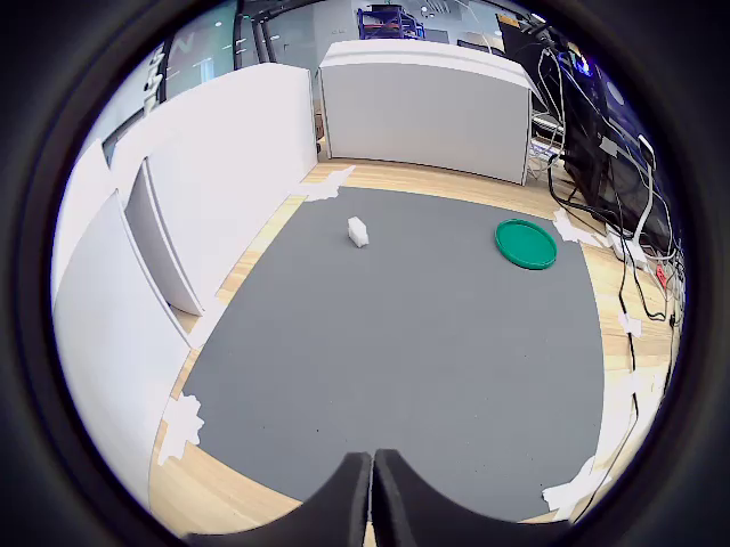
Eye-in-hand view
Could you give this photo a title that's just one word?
Workspace

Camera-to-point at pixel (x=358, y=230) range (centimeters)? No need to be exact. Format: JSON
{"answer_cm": 35}

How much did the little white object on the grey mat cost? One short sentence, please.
I can't tell its price from the photo.

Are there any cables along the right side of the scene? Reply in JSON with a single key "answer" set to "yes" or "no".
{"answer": "yes"}

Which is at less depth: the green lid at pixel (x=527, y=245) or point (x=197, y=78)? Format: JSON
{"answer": "green lid at pixel (x=527, y=245)"}

